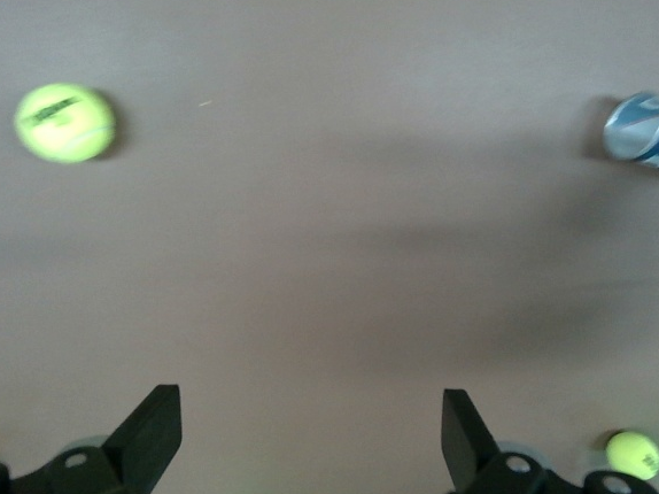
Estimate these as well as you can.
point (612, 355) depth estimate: 65cm
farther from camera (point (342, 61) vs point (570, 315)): point (570, 315)
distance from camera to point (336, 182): 50cm
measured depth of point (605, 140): 53cm
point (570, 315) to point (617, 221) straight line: 14cm
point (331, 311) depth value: 55cm
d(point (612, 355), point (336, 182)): 50cm
